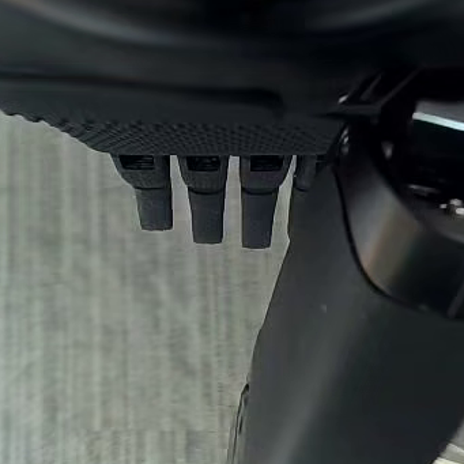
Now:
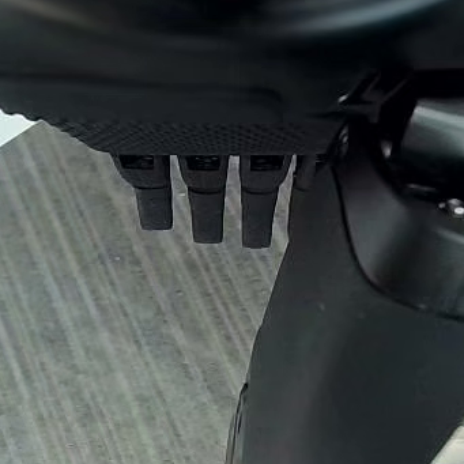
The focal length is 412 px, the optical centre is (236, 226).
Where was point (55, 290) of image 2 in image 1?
[67, 199]
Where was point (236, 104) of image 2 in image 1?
on the gripper
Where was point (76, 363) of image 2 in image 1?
[60, 273]
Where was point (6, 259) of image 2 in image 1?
[33, 150]
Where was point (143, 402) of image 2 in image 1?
[107, 332]
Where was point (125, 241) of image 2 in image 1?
hidden
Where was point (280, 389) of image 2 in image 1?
on the gripper
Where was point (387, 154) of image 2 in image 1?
on the gripper
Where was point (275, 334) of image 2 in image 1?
on the gripper
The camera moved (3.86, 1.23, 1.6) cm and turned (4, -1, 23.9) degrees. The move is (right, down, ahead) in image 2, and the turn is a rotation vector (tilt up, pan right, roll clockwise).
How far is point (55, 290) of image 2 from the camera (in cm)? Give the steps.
In image 1: (67, 199)
Lens distortion: small
Without the rotation = (67, 199) rotated by (-4, 1, -23.9) degrees = (84, 296)
Parallax in x = 84 − 55 = 29 px
Pixels from centre = 84 − 236 = -152 px
Depth = (focal length × move right − pixels from centre × move ahead) / parallax = (412 × 3.86 − (-152) × 1.6) / 29 = (1590.32 − (-243.2)) / 29 = 1833.52 / 29 = 63.2 cm
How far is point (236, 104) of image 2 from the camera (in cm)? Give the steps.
In image 1: it moves with the camera, so can't triangulate
Depth ≈ 6.1 cm
